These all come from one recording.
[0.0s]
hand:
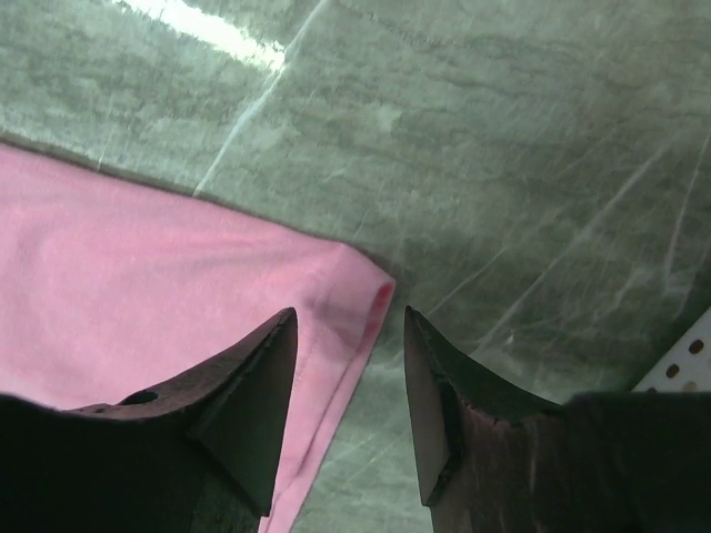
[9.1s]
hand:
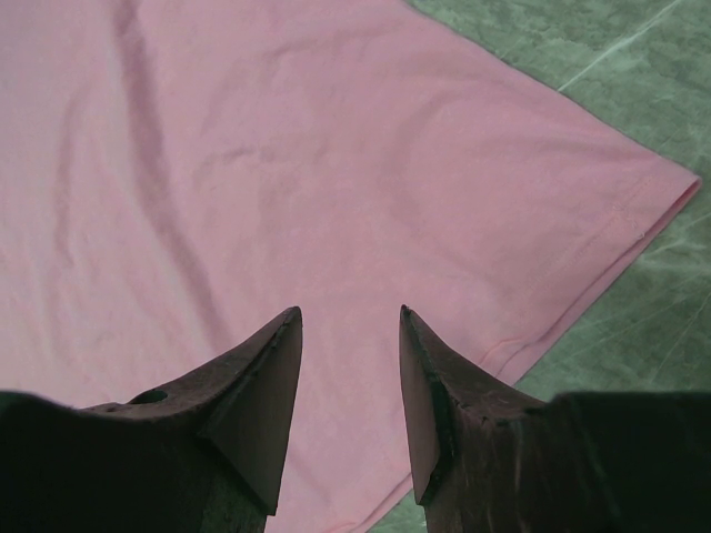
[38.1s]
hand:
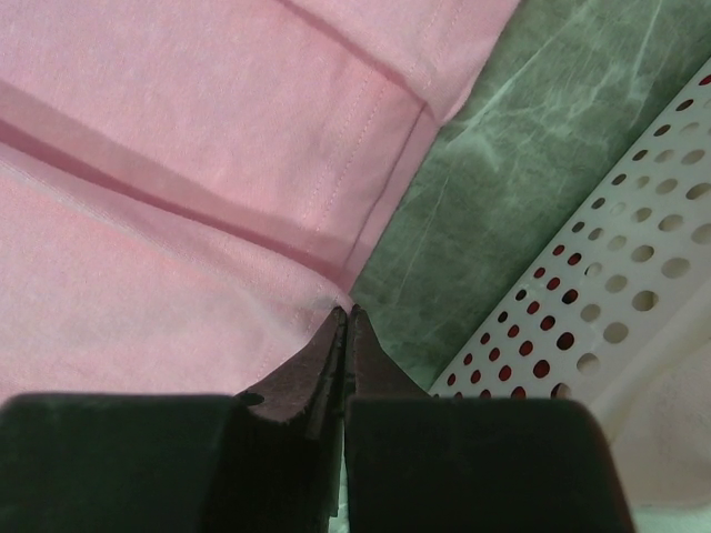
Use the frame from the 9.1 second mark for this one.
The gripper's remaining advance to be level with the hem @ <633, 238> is 7.2 centimetres.
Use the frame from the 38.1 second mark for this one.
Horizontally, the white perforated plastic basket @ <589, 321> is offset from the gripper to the right.
